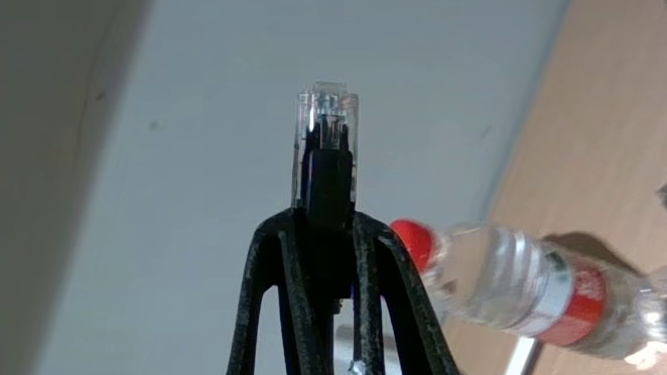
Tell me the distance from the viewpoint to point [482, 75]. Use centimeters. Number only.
64.0
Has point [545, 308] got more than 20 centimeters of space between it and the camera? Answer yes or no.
Yes
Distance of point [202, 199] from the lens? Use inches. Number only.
21.7
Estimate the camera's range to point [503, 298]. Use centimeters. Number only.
41.1
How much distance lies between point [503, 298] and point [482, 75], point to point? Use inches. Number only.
11.3
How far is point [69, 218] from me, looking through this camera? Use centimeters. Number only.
51.3
